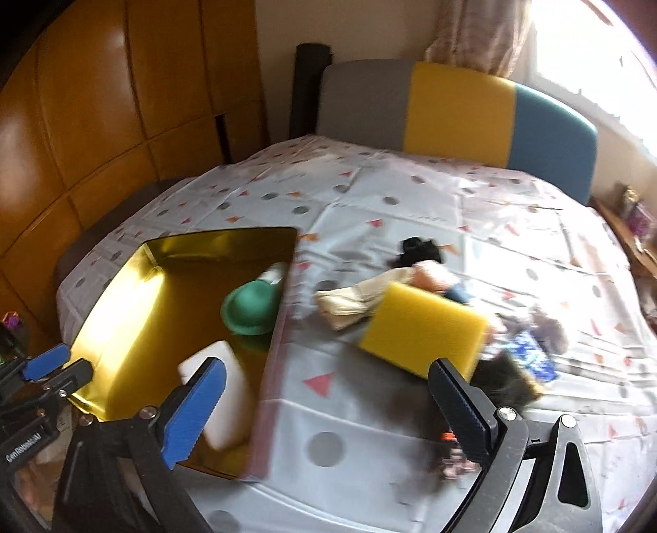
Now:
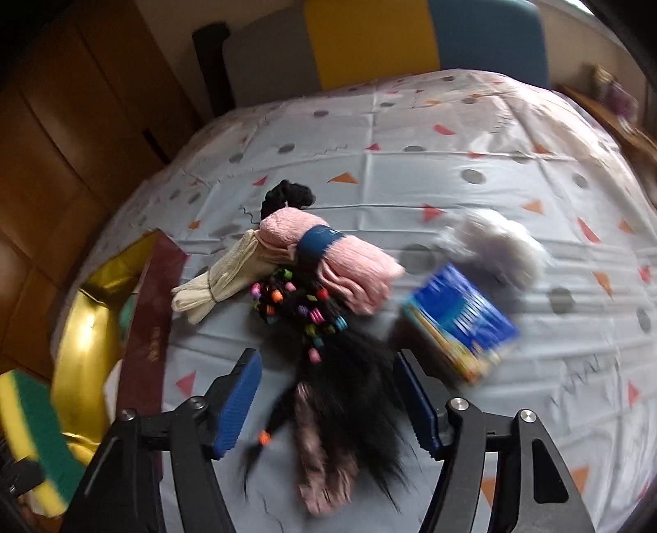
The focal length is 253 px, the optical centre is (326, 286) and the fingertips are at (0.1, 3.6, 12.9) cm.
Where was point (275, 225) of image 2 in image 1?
[431, 272]
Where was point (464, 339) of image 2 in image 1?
[535, 375]
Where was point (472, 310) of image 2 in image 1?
[538, 360]
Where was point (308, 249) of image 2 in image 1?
[453, 299]
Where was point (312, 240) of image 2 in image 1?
[456, 293]
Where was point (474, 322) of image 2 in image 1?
[541, 366]
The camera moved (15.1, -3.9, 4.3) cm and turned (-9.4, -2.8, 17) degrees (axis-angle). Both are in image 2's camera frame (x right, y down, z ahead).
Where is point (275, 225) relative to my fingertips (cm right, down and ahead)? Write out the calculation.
Same point in image 1: (431, 272)
Lens distortion: small
With the camera's turn undone = (431, 272) rotated by (9.4, 2.8, -17) degrees = (434, 195)
Shift in x = 434 - 275 = 159 px
Pixels from centre = 434 - 326 = 108 px
Depth = (focal length × move right - pixels from centre × move ahead) / shift = (253 × 15.1 - 108 × 4.3) / 159 = (3820.3 - 464.4) / 159 = 3355.9 / 159 = 21.1 cm
Right of the camera ≈ -4.4 cm
Down from the camera ≈ -5.3 cm
Offset = (right, down, depth) - fingertips = (-4.4, -5.3, 21.1) - (0.1, 3.6, 12.9) = (-4.5, -8.9, 8.2) cm
Would closing now pinch that exact spot? no
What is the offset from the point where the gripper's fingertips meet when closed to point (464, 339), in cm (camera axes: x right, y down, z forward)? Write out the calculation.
Same point in image 1: (535, 375)
Lens distortion: too large to triangulate
Depth by eye ≈ 13.5 cm
Right of the camera ≈ 8.4 cm
Down from the camera ≈ 3.2 cm
Offset = (right, down, depth) - fingertips = (8.4, 3.2, 13.5) - (0.1, 3.6, 12.9) = (8.3, -0.4, 0.6) cm
Would closing now pinch that exact spot? no
